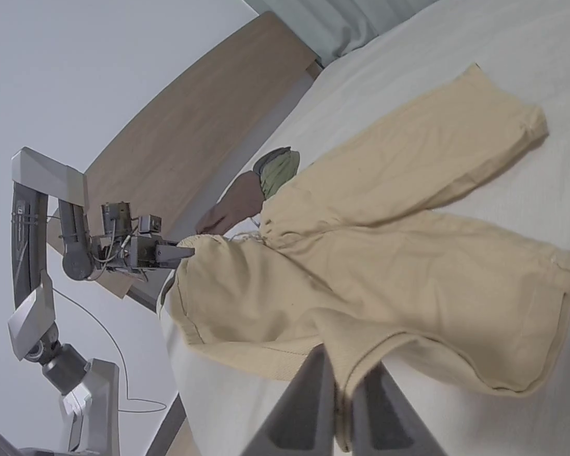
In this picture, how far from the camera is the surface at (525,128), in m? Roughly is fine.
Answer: 0.16 m
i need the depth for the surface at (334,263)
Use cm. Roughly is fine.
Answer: 29 cm
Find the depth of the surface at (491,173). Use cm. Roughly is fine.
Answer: 19 cm
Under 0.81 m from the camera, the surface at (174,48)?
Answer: nope
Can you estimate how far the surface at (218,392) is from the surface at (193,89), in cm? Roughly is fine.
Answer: 115 cm
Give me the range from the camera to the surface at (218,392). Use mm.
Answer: 342 mm
